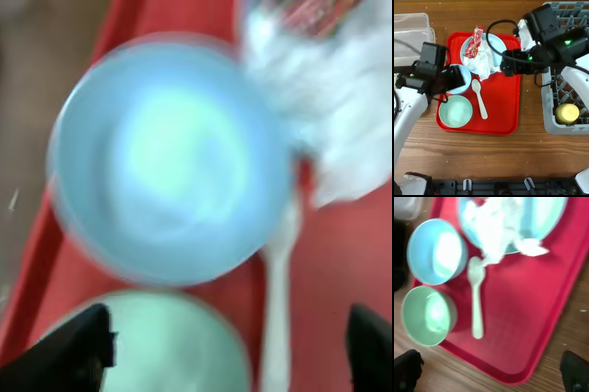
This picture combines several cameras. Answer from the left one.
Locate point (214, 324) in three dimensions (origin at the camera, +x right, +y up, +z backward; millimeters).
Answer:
(12, -84, -232)

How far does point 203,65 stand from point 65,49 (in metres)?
0.083

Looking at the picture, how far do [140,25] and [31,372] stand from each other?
0.204 meters

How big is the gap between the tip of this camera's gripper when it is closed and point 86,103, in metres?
0.132

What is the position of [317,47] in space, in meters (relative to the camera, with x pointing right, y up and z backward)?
(0.073, 0.090, -0.206)

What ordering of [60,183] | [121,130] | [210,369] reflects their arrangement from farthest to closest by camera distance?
[210,369]
[121,130]
[60,183]

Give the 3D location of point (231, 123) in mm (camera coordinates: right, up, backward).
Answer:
(21, 43, -210)

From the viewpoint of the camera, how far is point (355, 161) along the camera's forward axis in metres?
0.216

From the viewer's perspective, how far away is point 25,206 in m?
0.213

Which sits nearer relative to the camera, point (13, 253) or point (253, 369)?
point (13, 253)

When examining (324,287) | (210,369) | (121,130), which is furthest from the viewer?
(324,287)

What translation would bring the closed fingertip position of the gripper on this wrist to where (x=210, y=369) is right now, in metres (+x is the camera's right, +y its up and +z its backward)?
(0.001, -0.079, -0.135)

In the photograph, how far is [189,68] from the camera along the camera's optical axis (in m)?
0.191

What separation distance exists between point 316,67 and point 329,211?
10.3cm

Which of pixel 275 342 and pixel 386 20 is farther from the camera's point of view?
pixel 275 342

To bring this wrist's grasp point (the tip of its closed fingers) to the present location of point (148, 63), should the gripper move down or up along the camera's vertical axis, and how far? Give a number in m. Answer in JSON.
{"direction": "up", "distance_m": 0.100}

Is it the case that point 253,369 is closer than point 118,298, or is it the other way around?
point 118,298

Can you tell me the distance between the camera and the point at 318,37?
8.15 inches

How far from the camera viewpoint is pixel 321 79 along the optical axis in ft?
0.675

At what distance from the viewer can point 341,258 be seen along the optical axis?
0.838 ft

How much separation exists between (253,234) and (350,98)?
0.332 ft

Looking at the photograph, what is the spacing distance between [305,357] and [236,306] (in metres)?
0.071

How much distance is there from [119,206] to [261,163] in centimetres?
8.9

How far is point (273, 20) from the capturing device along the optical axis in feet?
0.711

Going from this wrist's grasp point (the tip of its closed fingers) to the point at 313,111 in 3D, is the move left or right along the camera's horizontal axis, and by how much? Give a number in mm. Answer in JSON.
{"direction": "right", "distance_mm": 64}

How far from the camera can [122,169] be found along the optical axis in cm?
21.6

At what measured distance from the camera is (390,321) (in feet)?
0.881
